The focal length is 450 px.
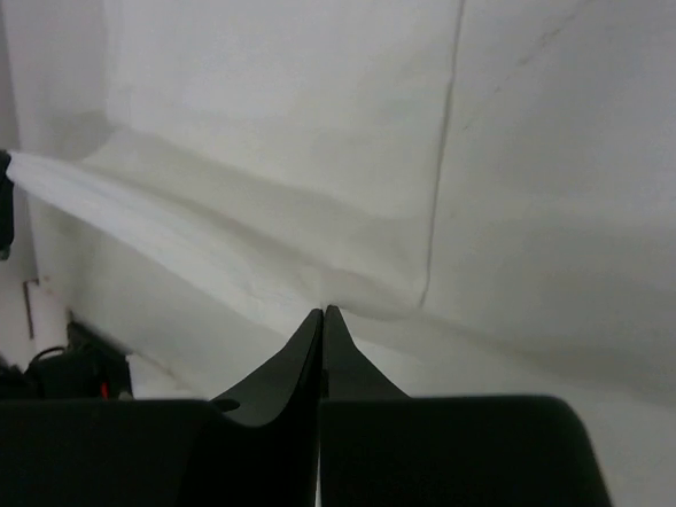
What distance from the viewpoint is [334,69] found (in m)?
0.209

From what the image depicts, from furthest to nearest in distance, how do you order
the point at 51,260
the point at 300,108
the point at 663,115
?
the point at 51,260 → the point at 300,108 → the point at 663,115

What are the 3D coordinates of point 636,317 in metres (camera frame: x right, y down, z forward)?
(0.092, 0.020, 0.138)

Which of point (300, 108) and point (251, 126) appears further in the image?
point (251, 126)

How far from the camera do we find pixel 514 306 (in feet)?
0.541

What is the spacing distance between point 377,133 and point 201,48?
6.10 inches

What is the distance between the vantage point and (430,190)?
0.183 m

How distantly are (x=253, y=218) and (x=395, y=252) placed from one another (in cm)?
10.6

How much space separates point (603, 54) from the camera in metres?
0.134

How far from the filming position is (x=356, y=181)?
0.689 ft

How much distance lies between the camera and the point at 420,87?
0.179 meters

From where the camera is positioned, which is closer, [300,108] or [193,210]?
[300,108]

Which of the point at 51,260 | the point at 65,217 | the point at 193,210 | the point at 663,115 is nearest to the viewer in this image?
the point at 663,115

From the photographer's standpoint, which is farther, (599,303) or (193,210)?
(193,210)

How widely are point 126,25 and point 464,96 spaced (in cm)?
30.8

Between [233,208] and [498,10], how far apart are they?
0.186 metres

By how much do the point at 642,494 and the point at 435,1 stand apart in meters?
0.186

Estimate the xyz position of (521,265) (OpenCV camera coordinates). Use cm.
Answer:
(6.6, 0.4, 16.1)

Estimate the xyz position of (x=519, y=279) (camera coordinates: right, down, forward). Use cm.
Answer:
(6.6, 0.9, 16.2)

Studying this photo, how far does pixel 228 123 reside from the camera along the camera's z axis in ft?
0.900

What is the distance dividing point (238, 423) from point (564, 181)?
0.459 feet

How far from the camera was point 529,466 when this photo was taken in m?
0.030

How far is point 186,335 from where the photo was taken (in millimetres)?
355
